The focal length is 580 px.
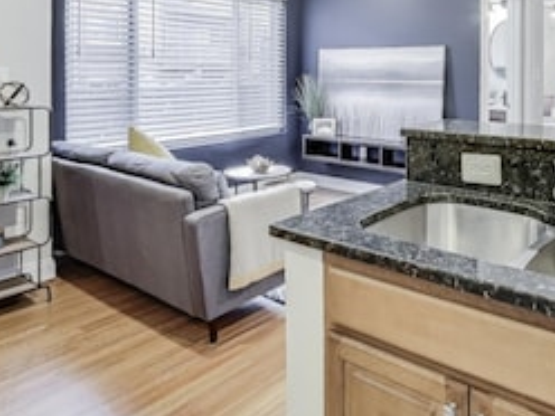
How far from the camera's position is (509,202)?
1.65m

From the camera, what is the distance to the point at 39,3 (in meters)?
3.45

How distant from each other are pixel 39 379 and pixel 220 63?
12.1 feet

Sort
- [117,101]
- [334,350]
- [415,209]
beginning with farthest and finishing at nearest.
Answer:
1. [117,101]
2. [415,209]
3. [334,350]

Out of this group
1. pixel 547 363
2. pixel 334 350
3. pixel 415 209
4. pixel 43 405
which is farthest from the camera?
pixel 43 405

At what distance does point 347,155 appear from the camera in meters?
6.27

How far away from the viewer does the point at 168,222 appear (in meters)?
2.97

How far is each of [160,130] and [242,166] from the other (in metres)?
0.86

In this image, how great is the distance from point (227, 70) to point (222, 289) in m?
3.27

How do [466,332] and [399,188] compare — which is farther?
[399,188]

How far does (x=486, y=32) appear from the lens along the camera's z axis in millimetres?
5085

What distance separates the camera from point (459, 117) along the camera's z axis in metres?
5.38

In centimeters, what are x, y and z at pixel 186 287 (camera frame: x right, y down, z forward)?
(-45, 38, 301)

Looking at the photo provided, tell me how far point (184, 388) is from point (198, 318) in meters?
0.59

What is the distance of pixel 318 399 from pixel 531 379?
541mm

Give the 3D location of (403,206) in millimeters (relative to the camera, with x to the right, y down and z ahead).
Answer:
(366, -13, 1657)

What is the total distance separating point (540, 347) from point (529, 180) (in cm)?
74

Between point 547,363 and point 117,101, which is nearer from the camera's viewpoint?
point 547,363

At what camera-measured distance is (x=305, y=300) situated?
1439 millimetres

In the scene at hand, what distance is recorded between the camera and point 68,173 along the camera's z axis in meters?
3.67

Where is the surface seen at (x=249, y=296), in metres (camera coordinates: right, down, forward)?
(-0.14, 0.44, 3.16)

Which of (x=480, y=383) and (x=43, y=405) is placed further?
(x=43, y=405)

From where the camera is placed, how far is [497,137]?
1696 millimetres
